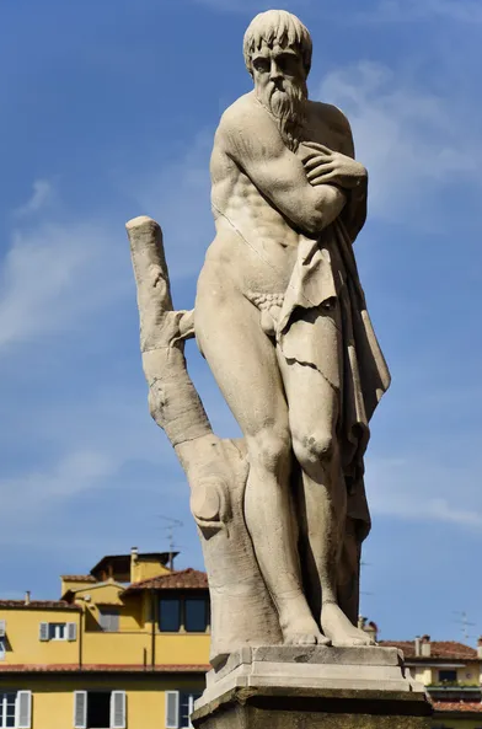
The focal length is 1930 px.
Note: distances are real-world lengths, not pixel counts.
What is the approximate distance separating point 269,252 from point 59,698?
4880 cm

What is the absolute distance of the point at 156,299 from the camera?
42.3 ft

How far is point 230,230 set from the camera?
12.1 m

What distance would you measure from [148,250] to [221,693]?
10.5 ft

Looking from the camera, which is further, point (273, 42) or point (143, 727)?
point (143, 727)

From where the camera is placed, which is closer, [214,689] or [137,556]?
[214,689]

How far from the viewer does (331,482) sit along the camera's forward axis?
11633 mm

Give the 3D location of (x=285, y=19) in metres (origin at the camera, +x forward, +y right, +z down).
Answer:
(12.00, 0.28, -2.15)

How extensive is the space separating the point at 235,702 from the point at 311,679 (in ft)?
1.51

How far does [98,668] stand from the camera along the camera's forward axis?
2340 inches

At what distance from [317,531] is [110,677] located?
48.8 metres

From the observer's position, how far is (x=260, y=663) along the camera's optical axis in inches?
435

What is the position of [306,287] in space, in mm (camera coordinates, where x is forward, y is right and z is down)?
(11773, 402, -474)

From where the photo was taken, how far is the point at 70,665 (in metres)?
59.4

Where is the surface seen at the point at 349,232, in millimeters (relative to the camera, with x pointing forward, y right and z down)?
(12539, 709, -857)

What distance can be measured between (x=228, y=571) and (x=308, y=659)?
944mm

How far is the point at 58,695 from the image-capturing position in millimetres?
59130

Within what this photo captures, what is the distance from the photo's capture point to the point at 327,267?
11945 millimetres

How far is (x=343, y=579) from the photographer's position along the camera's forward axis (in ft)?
39.0

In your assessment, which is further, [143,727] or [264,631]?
[143,727]

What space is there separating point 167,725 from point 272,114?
4905cm
